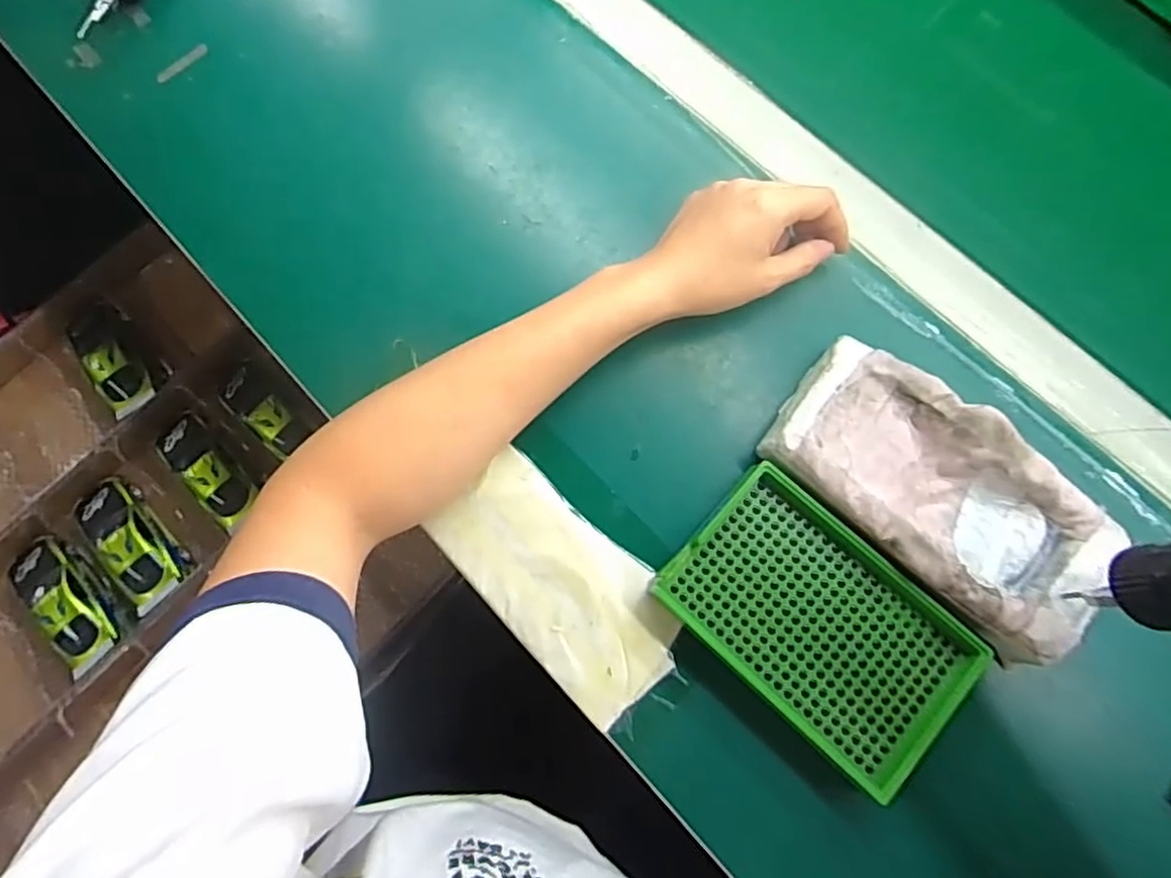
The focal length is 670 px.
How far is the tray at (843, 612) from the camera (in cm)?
34.0
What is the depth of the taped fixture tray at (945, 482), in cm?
35.0
